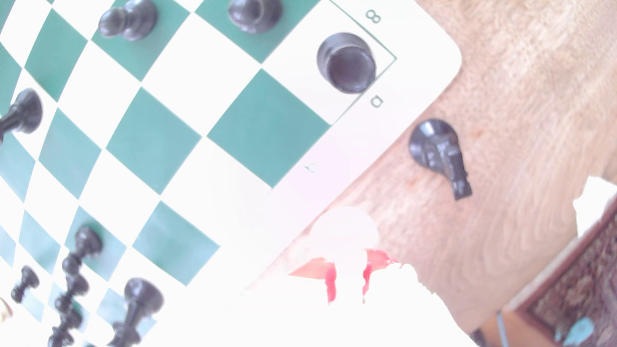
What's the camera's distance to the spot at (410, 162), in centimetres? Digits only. 16.0
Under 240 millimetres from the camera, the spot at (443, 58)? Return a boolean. true
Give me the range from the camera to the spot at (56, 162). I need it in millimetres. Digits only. 156
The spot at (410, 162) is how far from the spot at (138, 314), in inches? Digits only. 5.9
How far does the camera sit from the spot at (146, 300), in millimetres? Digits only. 177
